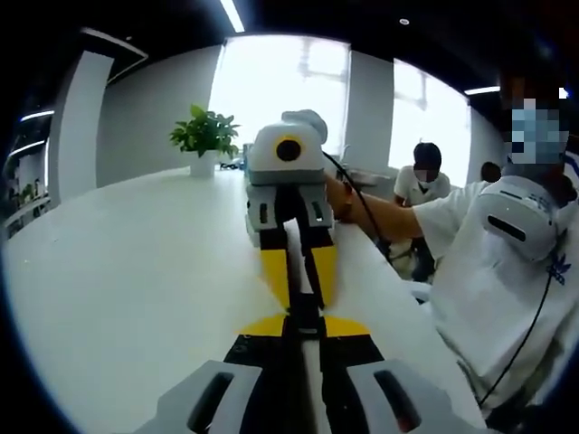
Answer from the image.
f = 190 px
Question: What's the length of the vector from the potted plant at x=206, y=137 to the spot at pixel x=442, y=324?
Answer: 1.02 m

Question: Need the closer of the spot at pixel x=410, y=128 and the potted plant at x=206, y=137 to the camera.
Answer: The potted plant at x=206, y=137

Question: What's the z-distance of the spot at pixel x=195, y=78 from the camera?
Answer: 1.76 m

